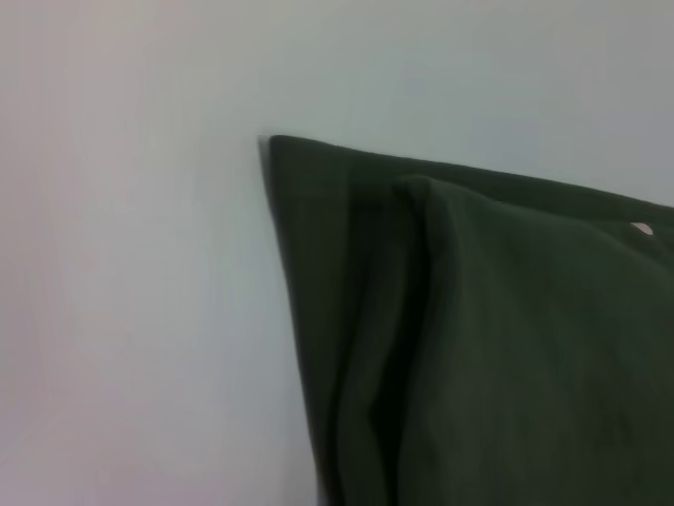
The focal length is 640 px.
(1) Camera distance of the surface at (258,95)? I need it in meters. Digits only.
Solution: 0.204
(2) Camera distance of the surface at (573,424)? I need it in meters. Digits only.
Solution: 0.242
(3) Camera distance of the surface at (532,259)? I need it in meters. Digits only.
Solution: 0.251
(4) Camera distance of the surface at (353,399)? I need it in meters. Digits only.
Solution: 0.192
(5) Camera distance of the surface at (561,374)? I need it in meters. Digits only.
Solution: 0.244
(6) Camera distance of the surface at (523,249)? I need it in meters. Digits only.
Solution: 0.250
